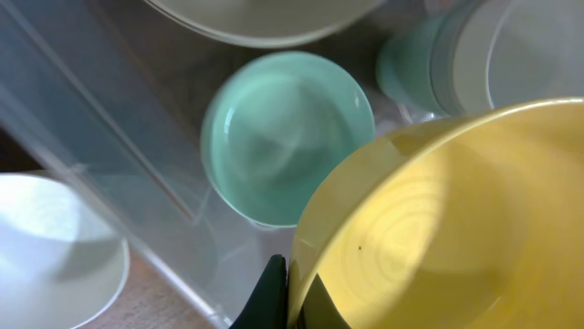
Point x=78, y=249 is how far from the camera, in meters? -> That's 0.238 meters.
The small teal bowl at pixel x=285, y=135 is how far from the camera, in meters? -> That's 0.201 meters.
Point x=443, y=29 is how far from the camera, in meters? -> That's 0.165 meters.
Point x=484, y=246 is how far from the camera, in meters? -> That's 0.130 meters.
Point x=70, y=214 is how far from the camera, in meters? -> That's 0.228 meters.
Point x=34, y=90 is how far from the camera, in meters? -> That's 0.206 meters.
